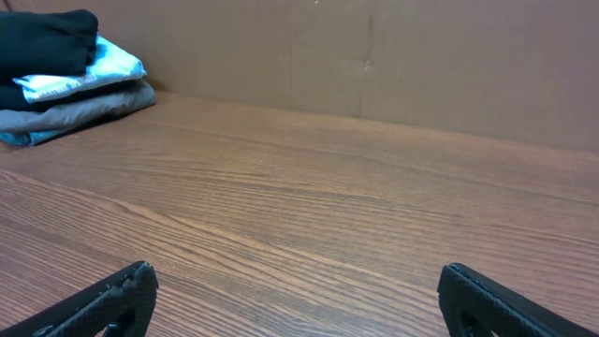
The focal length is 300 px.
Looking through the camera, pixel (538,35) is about 46 centimeters away.
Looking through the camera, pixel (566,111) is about 50 centimeters away.
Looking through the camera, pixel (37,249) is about 32 centimeters away.
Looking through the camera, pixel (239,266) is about 31 centimeters away.
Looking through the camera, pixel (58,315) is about 6 centimeters away.
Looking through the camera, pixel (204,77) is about 69 centimeters away.
